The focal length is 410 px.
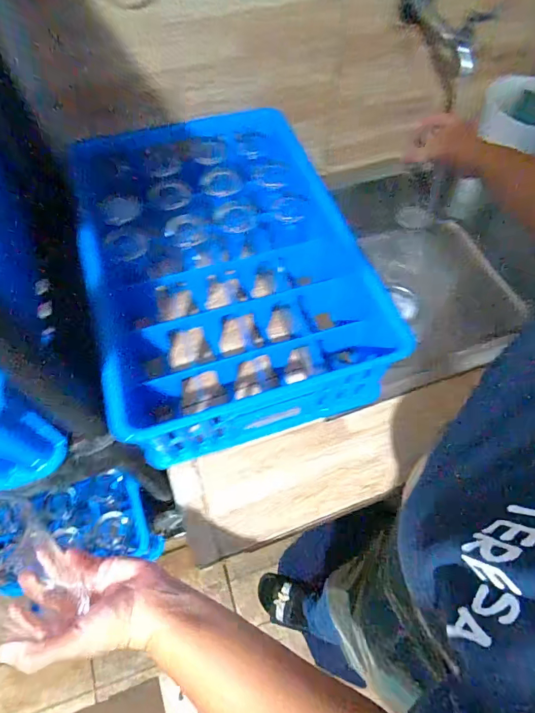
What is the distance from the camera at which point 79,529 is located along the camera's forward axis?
0.681 m

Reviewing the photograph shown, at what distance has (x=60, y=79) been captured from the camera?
544mm

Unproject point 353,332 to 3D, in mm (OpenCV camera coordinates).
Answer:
(116, -32, 551)

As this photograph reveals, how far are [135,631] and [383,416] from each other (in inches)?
15.18

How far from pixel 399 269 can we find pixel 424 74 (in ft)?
1.176

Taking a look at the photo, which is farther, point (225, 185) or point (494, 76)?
point (494, 76)

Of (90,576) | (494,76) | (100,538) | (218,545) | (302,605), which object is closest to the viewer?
(90,576)

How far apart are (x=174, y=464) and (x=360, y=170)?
69.8 centimetres

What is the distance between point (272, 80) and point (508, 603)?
723 millimetres

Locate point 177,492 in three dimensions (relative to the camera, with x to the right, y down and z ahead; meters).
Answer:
(-0.113, 0.172, 0.513)

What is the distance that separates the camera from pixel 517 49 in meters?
0.771

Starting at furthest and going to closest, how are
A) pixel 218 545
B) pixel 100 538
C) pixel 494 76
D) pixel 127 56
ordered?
pixel 494 76, pixel 100 538, pixel 127 56, pixel 218 545

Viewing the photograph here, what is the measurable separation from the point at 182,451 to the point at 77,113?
50.9 centimetres

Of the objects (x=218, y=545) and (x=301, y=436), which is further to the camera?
(x=301, y=436)

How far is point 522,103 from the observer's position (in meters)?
0.759

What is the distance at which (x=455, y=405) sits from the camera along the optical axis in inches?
22.27

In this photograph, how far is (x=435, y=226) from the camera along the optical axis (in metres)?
0.846

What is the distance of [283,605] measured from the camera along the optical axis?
112.2 cm

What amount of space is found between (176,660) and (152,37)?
27.58 inches

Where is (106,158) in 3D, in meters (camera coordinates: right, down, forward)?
(-0.231, -0.283, 0.582)

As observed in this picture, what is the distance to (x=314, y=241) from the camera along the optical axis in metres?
0.606

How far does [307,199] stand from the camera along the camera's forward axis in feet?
1.984

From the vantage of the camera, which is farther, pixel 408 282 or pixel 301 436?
pixel 408 282
